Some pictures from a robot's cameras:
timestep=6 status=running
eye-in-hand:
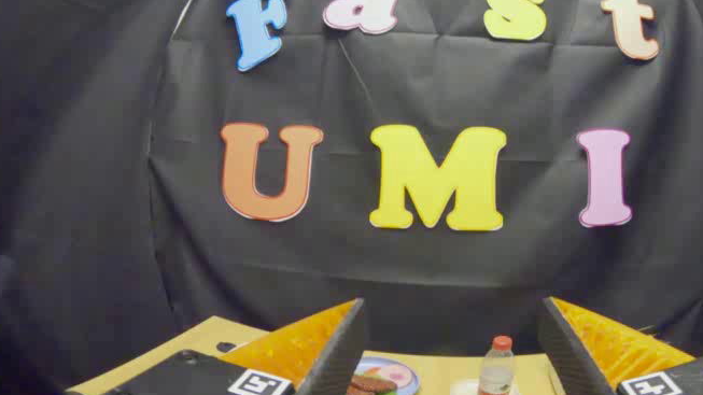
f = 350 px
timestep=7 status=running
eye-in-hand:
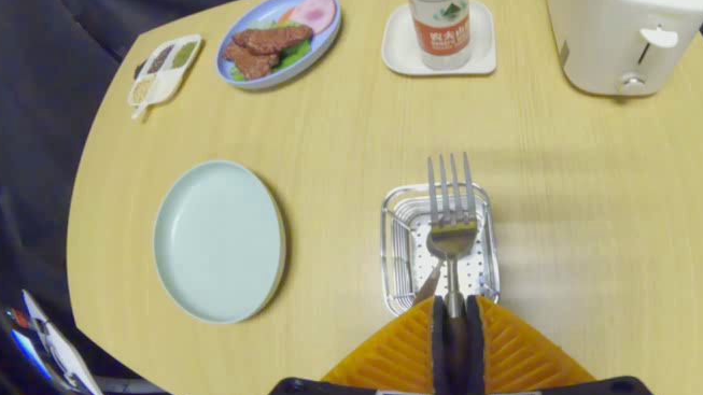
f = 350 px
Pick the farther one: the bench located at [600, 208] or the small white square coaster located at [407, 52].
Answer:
small white square coaster
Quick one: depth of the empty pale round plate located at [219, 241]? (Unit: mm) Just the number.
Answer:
386
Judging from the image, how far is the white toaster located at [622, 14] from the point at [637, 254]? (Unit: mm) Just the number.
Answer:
250
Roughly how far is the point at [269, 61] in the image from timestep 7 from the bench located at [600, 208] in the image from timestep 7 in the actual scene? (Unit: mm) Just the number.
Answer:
446
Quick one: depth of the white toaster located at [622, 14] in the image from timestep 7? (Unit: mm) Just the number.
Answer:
168
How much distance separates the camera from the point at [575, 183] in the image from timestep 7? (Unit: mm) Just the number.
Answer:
279
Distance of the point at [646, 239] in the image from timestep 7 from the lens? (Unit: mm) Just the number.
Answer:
236
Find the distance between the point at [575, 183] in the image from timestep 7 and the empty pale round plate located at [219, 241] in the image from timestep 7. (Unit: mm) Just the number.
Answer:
390
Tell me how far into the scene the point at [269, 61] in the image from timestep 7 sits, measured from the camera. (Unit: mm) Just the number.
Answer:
429
